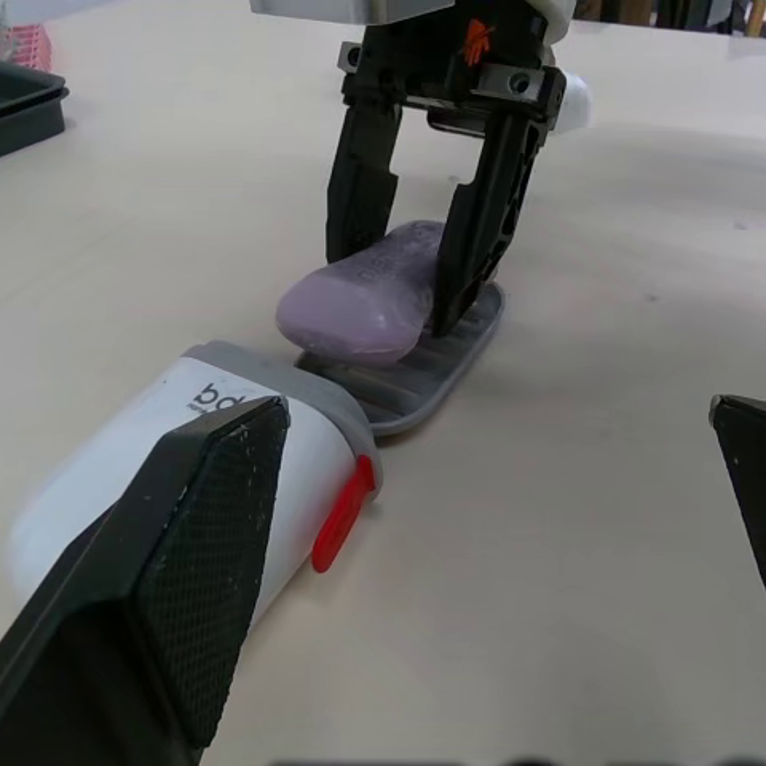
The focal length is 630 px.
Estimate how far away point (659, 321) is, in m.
0.266
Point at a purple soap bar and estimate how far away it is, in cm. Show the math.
Pixel: (359, 310)
Edges: (297, 346), (435, 274)
Span in pixels = √((435 − 297)² + (346 − 274)²) = 156 px
Physical span ≈ 5.1 cm
Distance from the camera = focal length × physical span ÷ span in pixels = 630 × 5.1 ÷ 156 = 20.6 cm
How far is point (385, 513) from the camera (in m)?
0.196
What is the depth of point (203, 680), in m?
0.068
